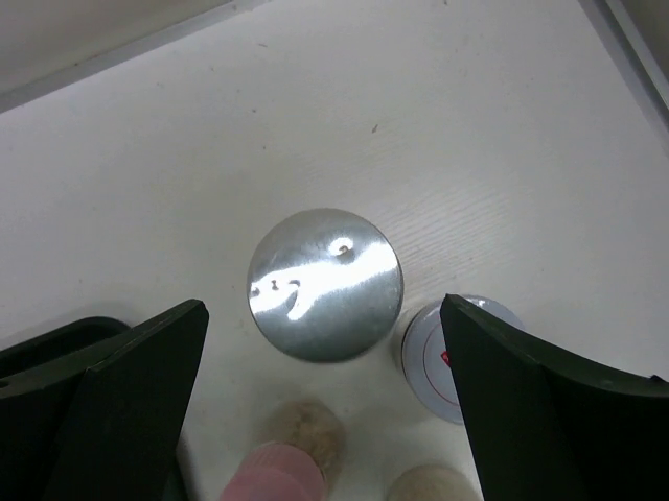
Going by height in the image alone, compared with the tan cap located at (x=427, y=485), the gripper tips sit higher.
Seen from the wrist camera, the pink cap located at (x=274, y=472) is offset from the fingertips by 23 mm to the left.
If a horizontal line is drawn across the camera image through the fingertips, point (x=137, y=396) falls below it.
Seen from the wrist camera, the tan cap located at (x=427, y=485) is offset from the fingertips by 65 mm to the right.
